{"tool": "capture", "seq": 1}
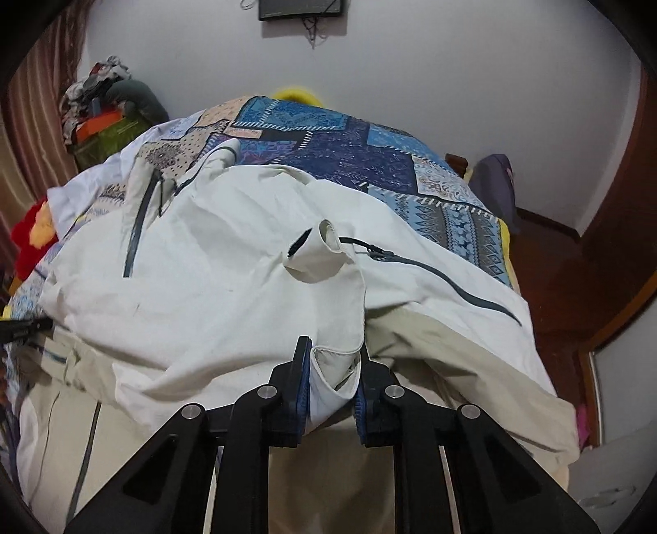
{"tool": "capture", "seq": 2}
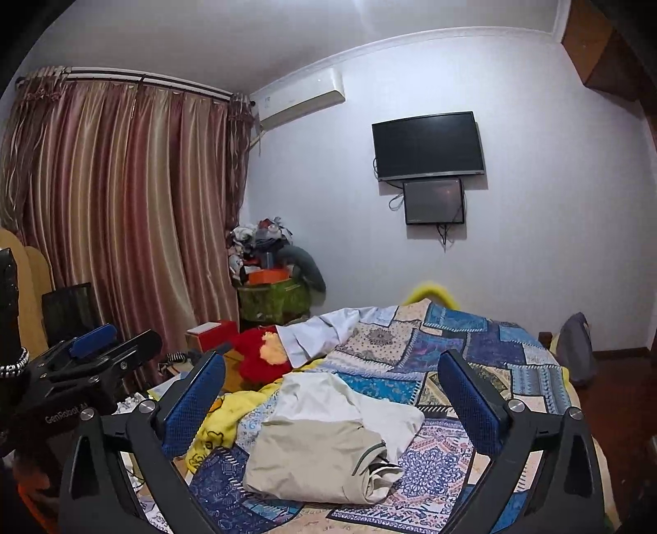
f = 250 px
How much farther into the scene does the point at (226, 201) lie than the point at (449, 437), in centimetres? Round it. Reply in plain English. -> The distance from the camera to the point at (226, 201) exceeds that to the point at (449, 437) by 176 centimetres.
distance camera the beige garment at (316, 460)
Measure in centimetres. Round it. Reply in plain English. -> The beige garment at (316, 460) has a depth from the camera of 36 centimetres.
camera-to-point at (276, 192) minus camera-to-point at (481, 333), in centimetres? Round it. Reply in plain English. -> Measured from the camera, the point at (276, 192) sits behind the point at (481, 333) by 141 centimetres.
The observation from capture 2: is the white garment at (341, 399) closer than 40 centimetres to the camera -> No.
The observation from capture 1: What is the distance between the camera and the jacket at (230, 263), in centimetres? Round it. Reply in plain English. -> The distance from the camera to the jacket at (230, 263) is 18 centimetres.
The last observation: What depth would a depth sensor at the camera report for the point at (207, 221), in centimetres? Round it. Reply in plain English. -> As far as I can tell, the point at (207, 221) is 188 centimetres from the camera.
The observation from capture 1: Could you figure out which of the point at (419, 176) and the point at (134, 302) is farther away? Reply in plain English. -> Comparing how far the point at (419, 176) and the point at (134, 302) are from the camera, the farther is the point at (419, 176).
